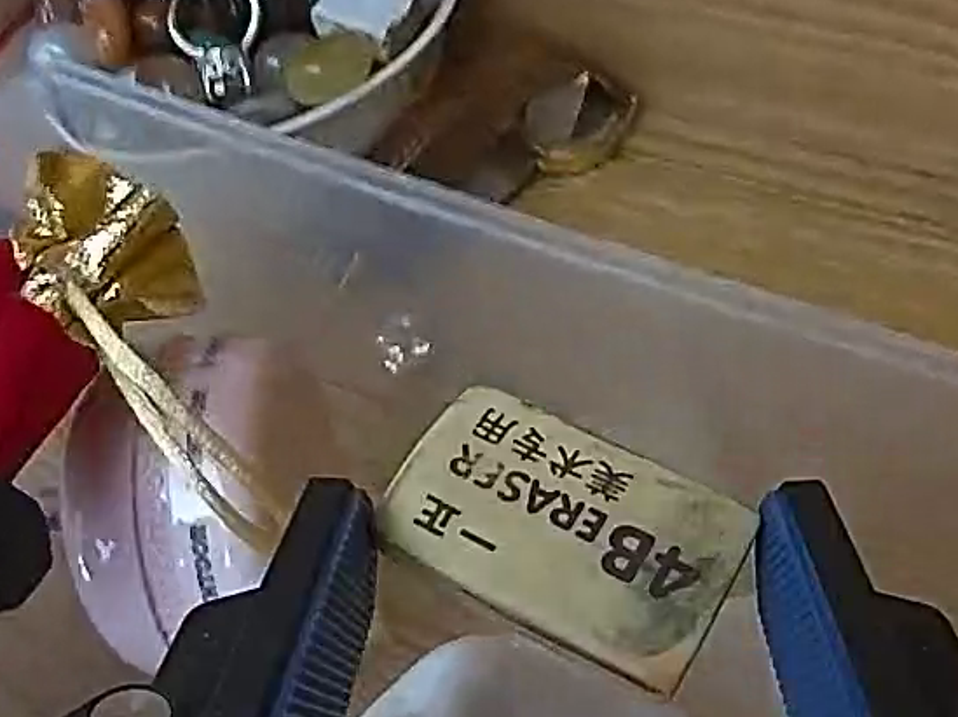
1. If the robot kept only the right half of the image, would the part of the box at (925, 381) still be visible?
yes
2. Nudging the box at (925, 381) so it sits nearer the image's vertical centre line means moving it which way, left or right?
left
